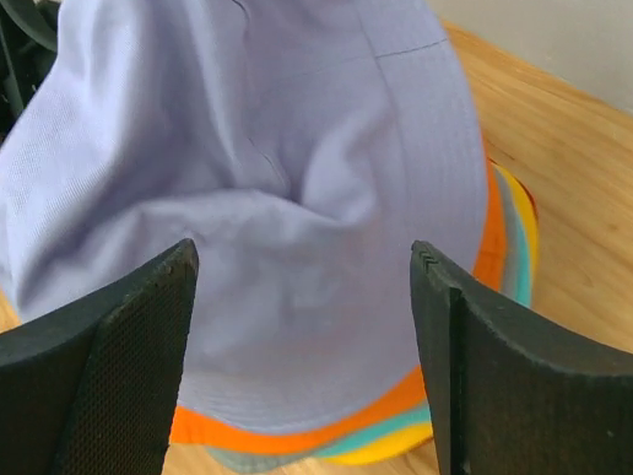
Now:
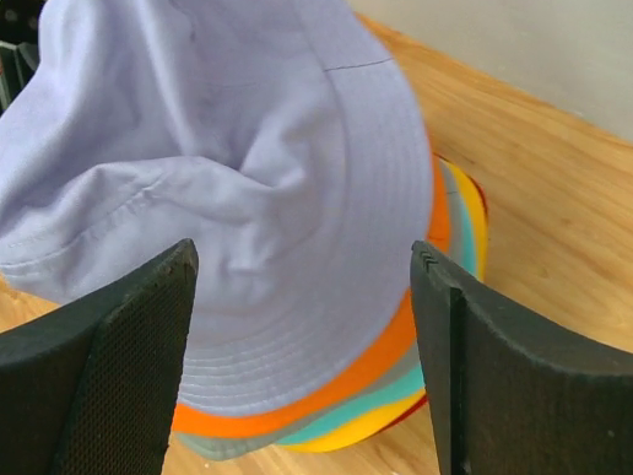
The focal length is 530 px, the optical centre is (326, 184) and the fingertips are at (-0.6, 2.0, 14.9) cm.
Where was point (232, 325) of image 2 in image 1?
[288, 356]
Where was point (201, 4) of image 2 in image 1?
out of view
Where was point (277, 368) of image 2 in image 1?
[326, 392]
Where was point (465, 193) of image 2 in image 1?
[518, 201]
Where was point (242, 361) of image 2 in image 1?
[290, 387]
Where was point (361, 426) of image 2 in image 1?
[396, 441]
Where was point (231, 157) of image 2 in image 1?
[286, 182]
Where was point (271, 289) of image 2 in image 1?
[331, 322]
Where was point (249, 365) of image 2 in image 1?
[297, 390]
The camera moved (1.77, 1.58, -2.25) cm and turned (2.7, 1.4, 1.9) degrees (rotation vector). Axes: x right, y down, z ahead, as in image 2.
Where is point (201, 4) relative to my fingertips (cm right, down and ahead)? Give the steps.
Same point in image 1: out of view, so can't triangulate
Estimated depth ≈ 23.8 cm
Right of the camera = (x - centre x) × depth / focal length = (201 - 326) × 23.8 / 530 = -5.6 cm
Down from the camera = (y - centre y) × depth / focal length = (4 - 184) × 23.8 / 530 = -8.1 cm
Offset = (right, down, depth) - fingertips = (-5.6, -8.1, 23.8) - (-0.6, 2.0, 14.9) = (-5.0, -10.1, 8.9) cm
Would closing now pinch that exact spot? no
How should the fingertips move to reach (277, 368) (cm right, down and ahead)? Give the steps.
Same point in image 1: (326, 392)
Lens distortion: small
With the camera's turn undone = (326, 392) rotated by (-2.7, -1.4, -1.9) degrees = (320, 422)
Disparity in y = 422 - 368 = 54 px
Pixels from centre = 422 - 184 = 238 px
Depth = (focal length × move down - pixels from centre × move ahead) / disparity = (530 × 1.58 - 238 × (-2.25)) / 54 = (837.4 - (-535.5)) / 54 = 1372.9 / 54 = 25.4 cm
Right of the camera = (x - centre x) × depth / focal length = (277 - 326) × 25.4 / 530 = -2.3 cm
Down from the camera = (y - centre y) × depth / focal length = (368 - 184) × 25.4 / 530 = 8.8 cm
Offset = (right, down, depth) - fingertips = (-2.3, 8.8, 25.4) - (-0.6, 2.0, 14.9) = (-1.7, 6.8, 10.5) cm
Would closing now pinch that exact spot? no
